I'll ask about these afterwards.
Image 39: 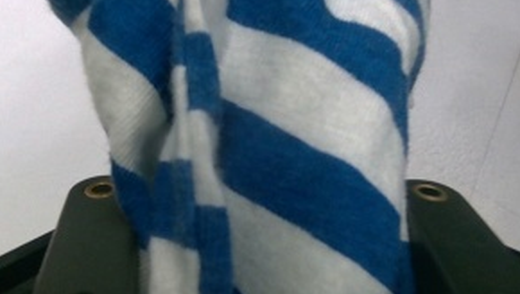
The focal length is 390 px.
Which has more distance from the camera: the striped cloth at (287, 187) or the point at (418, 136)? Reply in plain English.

Out of the point at (418, 136) and the striped cloth at (287, 187), the one further from the camera is the point at (418, 136).

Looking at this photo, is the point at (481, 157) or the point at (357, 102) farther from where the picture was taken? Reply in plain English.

Depth comparison of the point at (481, 157) and the point at (357, 102): the farther is the point at (481, 157).

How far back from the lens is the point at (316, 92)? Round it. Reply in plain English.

The z-distance from the camera to the point at (316, 92) is 6 centimetres.

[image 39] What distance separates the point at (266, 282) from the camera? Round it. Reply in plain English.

The photo places the point at (266, 282) at a depth of 6 centimetres.

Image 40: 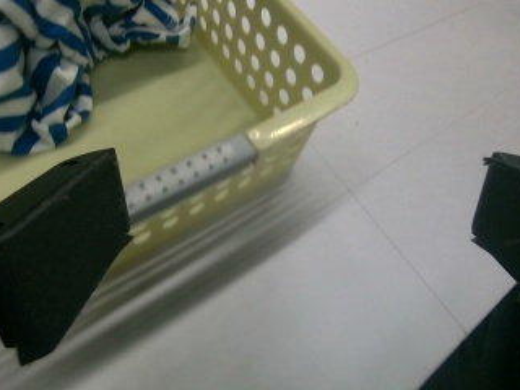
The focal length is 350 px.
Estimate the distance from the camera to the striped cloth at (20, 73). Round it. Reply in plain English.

The photo places the striped cloth at (20, 73) at a depth of 18 centimetres.

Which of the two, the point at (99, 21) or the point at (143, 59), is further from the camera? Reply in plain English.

Of the point at (99, 21) and the point at (143, 59), the camera is farther from the point at (143, 59).

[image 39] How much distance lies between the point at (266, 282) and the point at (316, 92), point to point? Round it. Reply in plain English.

Straight-line distance, the point at (266, 282) to the point at (316, 92): 3 centimetres.

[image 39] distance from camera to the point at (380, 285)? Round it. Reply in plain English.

The distance from the camera to the point at (380, 285) is 6 centimetres.

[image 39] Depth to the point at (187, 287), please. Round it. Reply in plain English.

The estimated depth of the point at (187, 287) from the camera is 6 centimetres.

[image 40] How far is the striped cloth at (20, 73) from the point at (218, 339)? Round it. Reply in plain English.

Measured in 3D, the distance from the striped cloth at (20, 73) to the point at (218, 339) is 16 centimetres.

